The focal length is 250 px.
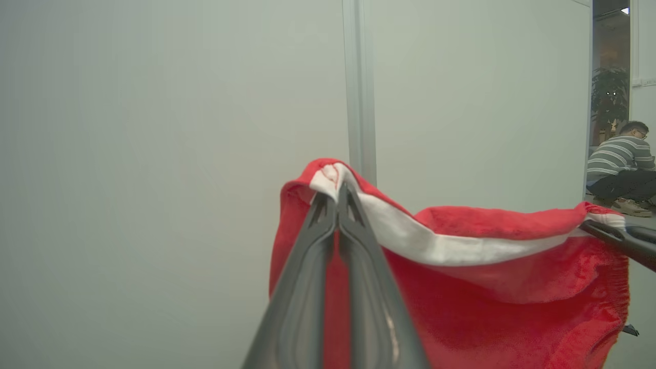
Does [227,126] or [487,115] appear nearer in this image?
[227,126]

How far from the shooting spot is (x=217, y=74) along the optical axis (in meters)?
0.417

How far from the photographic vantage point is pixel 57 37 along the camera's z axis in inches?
12.95

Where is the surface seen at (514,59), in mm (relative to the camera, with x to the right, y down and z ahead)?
(524, -329, 681)

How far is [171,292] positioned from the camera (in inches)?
16.90

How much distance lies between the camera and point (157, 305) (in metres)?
0.422

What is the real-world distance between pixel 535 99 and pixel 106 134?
3.431ft

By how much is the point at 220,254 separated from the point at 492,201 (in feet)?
2.374

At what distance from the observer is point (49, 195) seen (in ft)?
1.152

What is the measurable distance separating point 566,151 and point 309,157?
91.6 centimetres

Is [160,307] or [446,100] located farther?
[446,100]

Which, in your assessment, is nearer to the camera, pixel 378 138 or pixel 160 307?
pixel 160 307

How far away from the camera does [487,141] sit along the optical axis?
2.234 ft

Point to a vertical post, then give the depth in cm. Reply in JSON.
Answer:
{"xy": [359, 102], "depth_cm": 52.6}

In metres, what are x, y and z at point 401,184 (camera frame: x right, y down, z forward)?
(0.175, 0.017, 0.595)

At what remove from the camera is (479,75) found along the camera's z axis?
0.640m

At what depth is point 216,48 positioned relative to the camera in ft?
1.348

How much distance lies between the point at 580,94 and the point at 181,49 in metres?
1.195
